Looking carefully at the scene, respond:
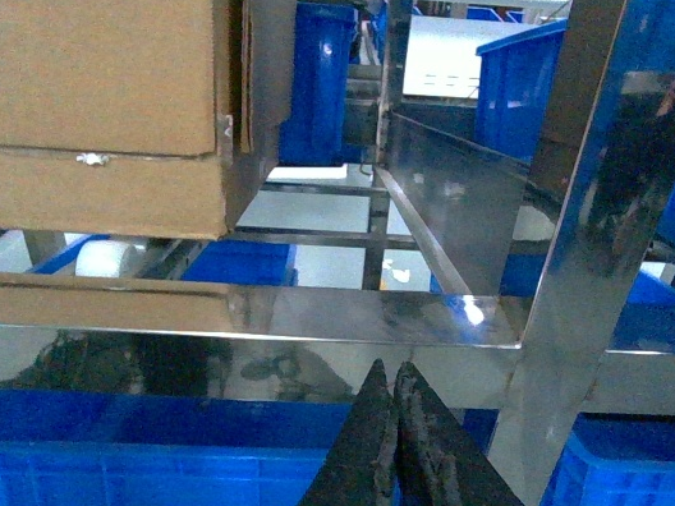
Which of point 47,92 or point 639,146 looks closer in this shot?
point 639,146

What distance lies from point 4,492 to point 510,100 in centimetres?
74.2

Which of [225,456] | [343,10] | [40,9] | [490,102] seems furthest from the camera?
[490,102]

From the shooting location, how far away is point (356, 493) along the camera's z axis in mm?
65

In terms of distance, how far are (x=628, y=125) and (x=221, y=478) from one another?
41.1 centimetres

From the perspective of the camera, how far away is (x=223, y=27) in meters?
0.247

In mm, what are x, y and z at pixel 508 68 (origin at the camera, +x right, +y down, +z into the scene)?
(240, -261, 716)

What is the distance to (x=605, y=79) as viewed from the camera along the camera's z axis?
16.4cm

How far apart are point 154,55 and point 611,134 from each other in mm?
198

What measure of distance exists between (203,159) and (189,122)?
19mm

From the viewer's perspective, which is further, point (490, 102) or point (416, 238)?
point (490, 102)

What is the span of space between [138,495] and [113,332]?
12.26 inches

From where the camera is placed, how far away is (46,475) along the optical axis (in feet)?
1.459

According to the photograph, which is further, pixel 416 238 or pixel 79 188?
pixel 416 238

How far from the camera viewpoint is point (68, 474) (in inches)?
17.46

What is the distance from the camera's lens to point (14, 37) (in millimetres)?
237

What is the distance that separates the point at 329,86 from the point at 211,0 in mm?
383

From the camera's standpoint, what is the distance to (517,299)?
0.222 m

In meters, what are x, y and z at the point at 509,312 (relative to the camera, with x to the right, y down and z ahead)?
(0.076, 0.026, 0.224)

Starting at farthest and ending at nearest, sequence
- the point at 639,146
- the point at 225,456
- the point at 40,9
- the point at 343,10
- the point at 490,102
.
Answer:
1. the point at 490,102
2. the point at 343,10
3. the point at 225,456
4. the point at 40,9
5. the point at 639,146

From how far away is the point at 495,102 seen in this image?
77.1 cm

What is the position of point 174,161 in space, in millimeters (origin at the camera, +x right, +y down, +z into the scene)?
(-82, -46, 258)

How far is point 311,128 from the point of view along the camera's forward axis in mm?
616
